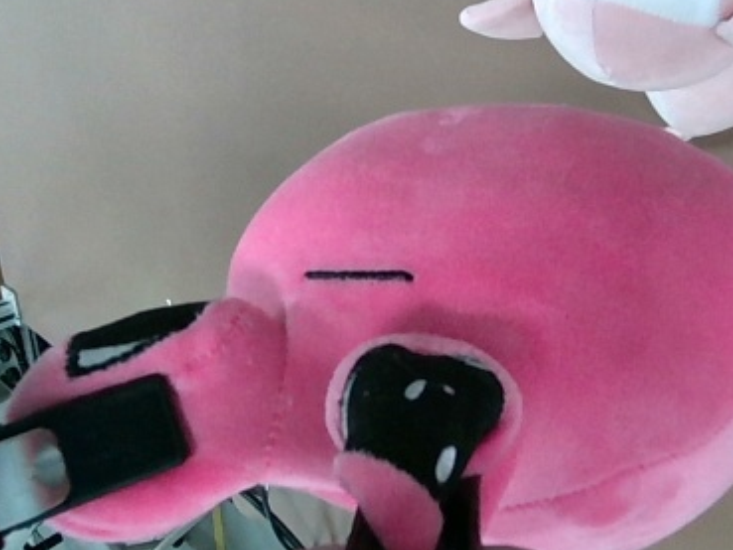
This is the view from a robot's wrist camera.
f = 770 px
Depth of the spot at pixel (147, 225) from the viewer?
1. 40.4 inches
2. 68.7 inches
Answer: 1. 40.4 inches
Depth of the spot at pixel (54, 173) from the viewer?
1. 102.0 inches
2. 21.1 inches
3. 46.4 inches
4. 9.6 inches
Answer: 3. 46.4 inches
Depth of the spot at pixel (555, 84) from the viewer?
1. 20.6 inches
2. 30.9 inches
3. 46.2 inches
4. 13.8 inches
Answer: 1. 20.6 inches
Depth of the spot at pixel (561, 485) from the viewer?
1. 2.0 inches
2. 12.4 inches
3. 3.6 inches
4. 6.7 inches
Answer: 4. 6.7 inches
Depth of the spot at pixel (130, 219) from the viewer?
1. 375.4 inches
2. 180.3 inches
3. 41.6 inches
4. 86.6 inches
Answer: 3. 41.6 inches
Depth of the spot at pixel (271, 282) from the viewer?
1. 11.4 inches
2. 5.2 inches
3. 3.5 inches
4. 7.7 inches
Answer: 4. 7.7 inches
